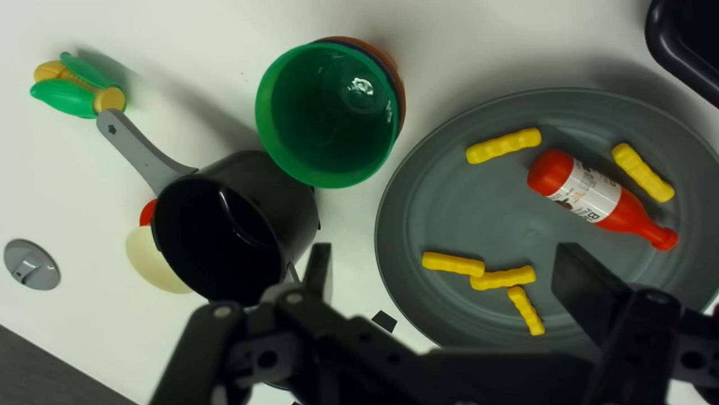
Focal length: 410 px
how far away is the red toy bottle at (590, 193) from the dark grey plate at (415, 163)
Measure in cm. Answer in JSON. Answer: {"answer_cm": 12.1}
